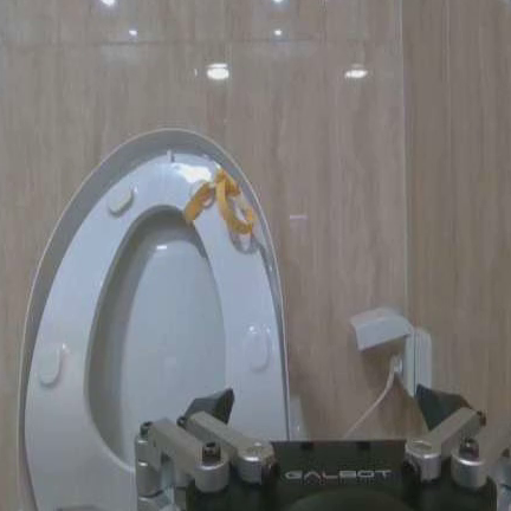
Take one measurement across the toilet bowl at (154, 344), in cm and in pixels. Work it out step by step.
Actual span ≈ 38.0 cm
Opposite edges: (23, 344), (284, 344)
Span in the image = 284 − 23 = 261 px
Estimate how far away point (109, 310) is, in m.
0.591
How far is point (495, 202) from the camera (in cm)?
53.3
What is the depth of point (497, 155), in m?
0.524
